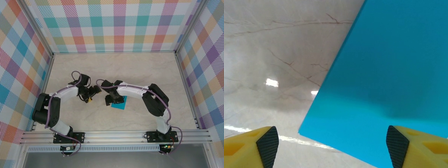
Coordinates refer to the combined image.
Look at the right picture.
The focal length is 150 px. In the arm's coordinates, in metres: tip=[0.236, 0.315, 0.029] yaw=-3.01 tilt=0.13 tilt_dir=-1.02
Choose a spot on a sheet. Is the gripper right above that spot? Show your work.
Sheet: pixel (392, 73)
Spot straight below the gripper: (333, 117)
Gap right in the picture: about 0.038 m
Gap up in the picture: about 0.035 m
Picture right, in the arm's axes = (cos(yaw), sin(yaw)) = (cos(-3.01), sin(-3.01)) = (-0.991, -0.131)
Picture up, in the arm's axes = (-sin(yaw), cos(yaw)) = (0.131, -0.991)
Move = gap right * picture right + gap up * picture up = 0.038 * (-0.991, -0.131) + 0.035 * (0.131, -0.991) = (-0.033, -0.040) m
New position = tip + move = (0.236, 0.315) + (-0.033, -0.040) = (0.203, 0.275) m
Length of the move = sqrt((-0.033)^2 + (-0.040)^2) = 0.052 m
Lined up (within 0.02 m)? 0.052 >= 0.02, so no
